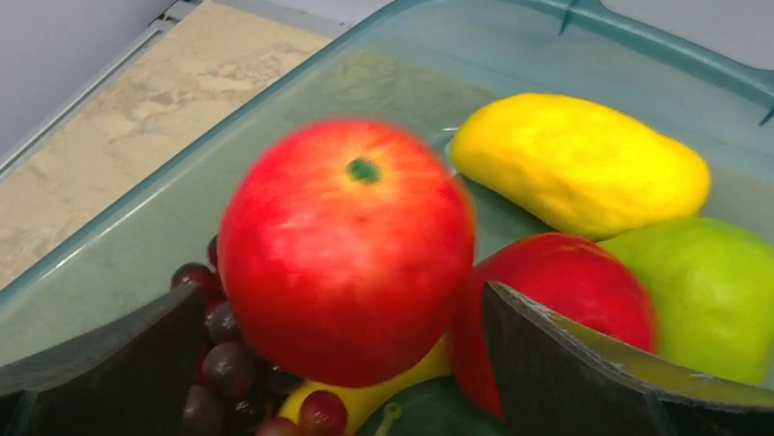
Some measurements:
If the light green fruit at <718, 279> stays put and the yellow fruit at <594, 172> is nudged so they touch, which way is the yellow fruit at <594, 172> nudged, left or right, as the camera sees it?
right
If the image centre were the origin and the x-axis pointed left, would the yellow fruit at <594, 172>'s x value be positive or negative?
negative
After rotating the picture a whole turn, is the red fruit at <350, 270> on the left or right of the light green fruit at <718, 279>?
left
